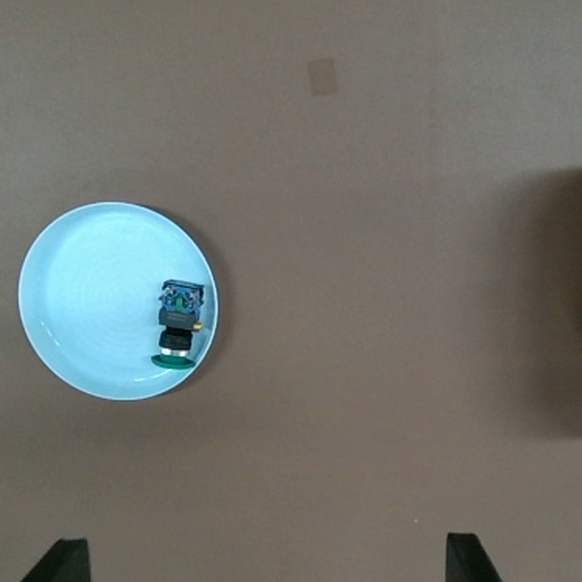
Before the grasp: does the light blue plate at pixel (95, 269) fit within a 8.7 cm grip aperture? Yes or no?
no

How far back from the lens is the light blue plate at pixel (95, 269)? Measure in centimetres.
Roughly 57 cm from the viewpoint.

